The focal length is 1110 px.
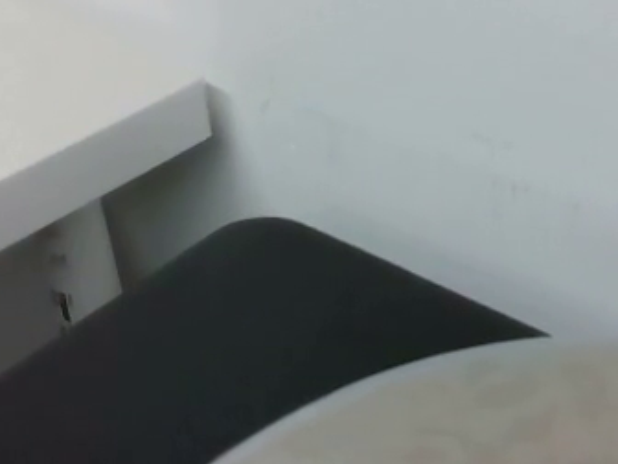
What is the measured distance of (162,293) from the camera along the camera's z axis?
1.549ft

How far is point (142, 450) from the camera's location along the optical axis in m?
0.398

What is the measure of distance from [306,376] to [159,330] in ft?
0.225

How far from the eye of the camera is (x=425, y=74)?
0.492m

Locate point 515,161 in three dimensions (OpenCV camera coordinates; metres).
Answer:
(0.088, -0.030, 0.475)

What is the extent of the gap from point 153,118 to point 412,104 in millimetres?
160

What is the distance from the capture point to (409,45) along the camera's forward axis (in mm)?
493

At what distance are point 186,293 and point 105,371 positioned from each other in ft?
0.176

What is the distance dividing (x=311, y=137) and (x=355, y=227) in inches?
2.02

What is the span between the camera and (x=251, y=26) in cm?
56.8

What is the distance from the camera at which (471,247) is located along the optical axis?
518 millimetres

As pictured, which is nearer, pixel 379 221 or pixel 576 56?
pixel 576 56

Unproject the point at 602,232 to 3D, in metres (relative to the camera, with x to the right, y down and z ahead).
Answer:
(0.120, 0.000, 0.458)

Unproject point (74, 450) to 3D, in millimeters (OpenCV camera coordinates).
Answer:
(-85, 79, 402)

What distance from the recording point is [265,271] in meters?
0.480

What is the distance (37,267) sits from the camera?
0.664m

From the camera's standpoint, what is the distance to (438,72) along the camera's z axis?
1.598 ft

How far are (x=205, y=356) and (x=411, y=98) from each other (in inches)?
6.07

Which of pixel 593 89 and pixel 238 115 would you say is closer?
pixel 593 89

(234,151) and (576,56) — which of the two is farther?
(234,151)

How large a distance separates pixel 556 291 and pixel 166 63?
0.263 metres
